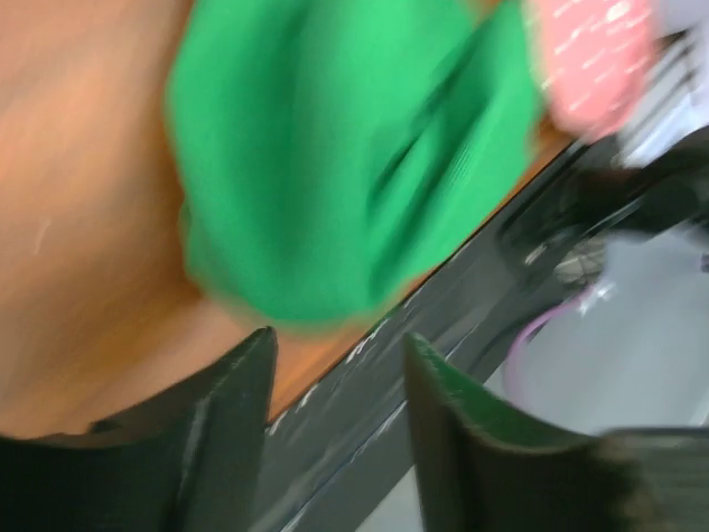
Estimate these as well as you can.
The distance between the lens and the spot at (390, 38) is 0.188 m.
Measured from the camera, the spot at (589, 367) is 0.448 m away.
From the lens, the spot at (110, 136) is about 0.201 m away.
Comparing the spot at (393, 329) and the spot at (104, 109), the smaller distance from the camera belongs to the spot at (104, 109).
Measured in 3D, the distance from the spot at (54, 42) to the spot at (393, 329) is 0.239 m.
